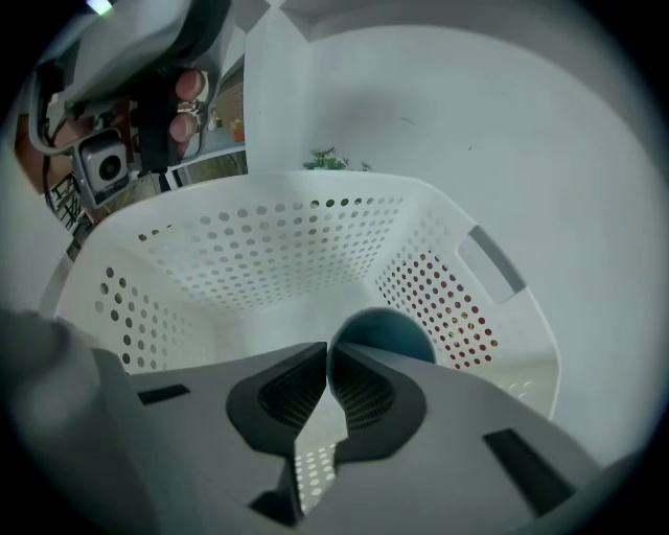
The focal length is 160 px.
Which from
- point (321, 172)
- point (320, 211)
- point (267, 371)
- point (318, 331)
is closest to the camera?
point (267, 371)

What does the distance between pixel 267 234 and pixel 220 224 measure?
0.138 feet

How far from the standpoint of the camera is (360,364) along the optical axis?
0.078 m

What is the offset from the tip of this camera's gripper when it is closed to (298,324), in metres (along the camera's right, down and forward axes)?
(-0.047, 0.038, 0.127)

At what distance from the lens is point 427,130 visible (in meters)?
0.279

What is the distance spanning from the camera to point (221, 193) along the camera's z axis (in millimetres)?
95

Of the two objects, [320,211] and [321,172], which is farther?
[320,211]

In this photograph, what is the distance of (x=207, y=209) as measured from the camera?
9.8cm

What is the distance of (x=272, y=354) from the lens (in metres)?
0.081

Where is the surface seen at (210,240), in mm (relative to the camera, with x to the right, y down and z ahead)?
(-107, -22, 117)

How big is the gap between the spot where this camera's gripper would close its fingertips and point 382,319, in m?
0.049

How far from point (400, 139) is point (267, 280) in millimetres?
469

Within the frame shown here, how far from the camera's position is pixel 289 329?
0.227 metres

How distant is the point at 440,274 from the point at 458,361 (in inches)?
4.65

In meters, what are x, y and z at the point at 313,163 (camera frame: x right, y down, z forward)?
(-0.043, -0.222, 0.307)

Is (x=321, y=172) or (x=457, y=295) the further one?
(x=457, y=295)

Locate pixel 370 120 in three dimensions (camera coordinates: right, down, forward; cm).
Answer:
(11.2, -43.6, 37.0)

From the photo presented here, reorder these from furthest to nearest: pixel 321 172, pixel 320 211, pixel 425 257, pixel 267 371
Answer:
pixel 425 257 → pixel 320 211 → pixel 321 172 → pixel 267 371

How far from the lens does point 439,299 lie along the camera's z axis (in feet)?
0.586

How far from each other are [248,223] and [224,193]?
31mm

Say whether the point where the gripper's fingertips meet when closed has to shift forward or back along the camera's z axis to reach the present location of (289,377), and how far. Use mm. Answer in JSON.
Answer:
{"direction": "back", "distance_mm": 42}

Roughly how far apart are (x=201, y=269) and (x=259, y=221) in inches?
3.23

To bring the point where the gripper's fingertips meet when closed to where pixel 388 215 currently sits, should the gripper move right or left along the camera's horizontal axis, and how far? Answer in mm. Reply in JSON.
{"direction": "right", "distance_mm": 76}

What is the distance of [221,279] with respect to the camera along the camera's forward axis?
0.155 metres

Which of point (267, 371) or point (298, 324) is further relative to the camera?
point (298, 324)

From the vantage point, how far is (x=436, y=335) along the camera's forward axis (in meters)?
0.186

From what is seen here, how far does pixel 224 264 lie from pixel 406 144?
48.0cm
